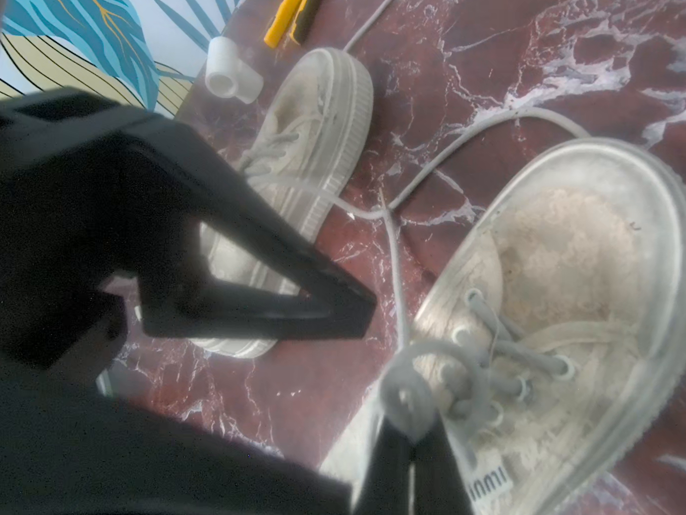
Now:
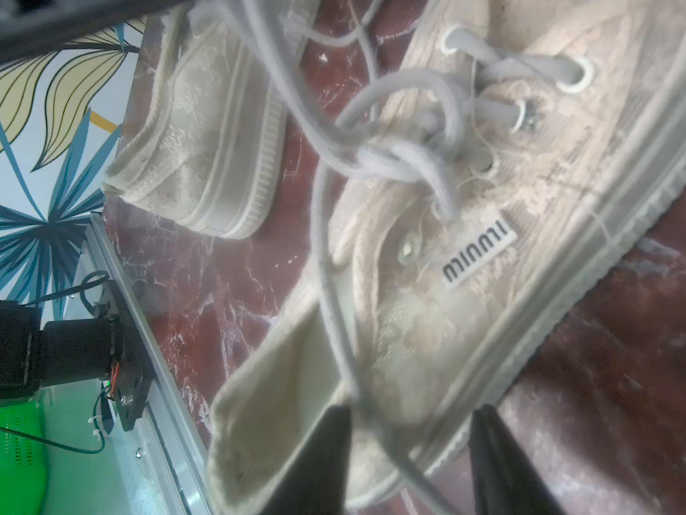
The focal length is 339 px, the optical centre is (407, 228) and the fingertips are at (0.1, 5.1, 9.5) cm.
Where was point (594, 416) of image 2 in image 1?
out of view
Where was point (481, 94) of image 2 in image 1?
[494, 361]
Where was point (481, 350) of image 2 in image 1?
out of view
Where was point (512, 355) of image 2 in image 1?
out of view
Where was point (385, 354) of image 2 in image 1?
out of view
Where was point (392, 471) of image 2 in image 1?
out of view
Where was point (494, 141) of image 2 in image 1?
[500, 400]
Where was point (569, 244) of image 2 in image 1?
[549, 499]
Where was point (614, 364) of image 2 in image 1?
out of view
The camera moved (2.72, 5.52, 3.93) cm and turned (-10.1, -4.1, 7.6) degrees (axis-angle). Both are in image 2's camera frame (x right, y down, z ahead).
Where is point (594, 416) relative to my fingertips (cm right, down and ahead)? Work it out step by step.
Match in image 1: out of view, so can't triangulate
Depth by eye ~ 11.6 cm
Right of the camera ~ 6.4 cm
Down from the camera ~ 6.0 cm
Offset = (right, down, depth) - fingertips = (6.4, 6.0, 11.6) - (0.1, 5.1, 9.5) = (6.3, 0.9, 2.1) cm
Is that point where the fingertips would close? no
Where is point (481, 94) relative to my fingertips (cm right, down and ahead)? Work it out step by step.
Match in image 1: (494, 361)
Lens distortion: small, but non-square pixels can throw off triangulation
Depth by eye ~ 9.7 cm
Right of the camera ~ 2.1 cm
Down from the camera ~ -3.6 cm
Offset = (right, down, depth) - fingertips = (2.1, -3.6, 9.7) - (0.1, 5.1, 9.5) = (2.0, -8.7, 0.2) cm
Is that point where the fingertips would close? no
